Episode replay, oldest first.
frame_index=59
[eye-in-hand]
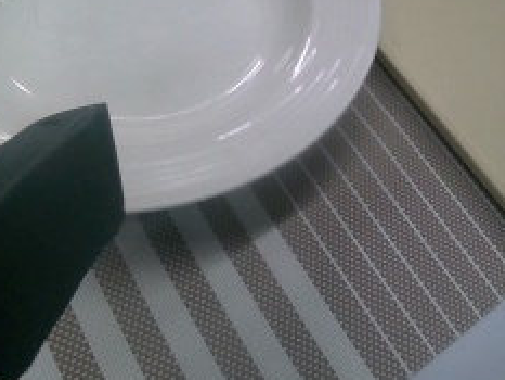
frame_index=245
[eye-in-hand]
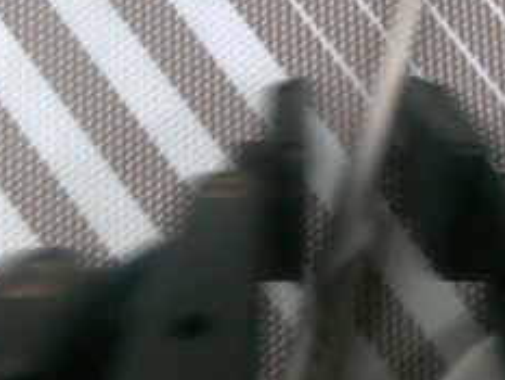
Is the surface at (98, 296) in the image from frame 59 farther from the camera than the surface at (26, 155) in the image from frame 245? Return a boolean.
True
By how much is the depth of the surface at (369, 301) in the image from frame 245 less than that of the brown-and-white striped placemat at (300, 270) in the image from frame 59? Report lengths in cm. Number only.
8.5
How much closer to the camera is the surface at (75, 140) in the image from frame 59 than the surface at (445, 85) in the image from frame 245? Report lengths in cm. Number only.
2.3
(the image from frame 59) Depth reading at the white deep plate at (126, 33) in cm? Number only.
22.3
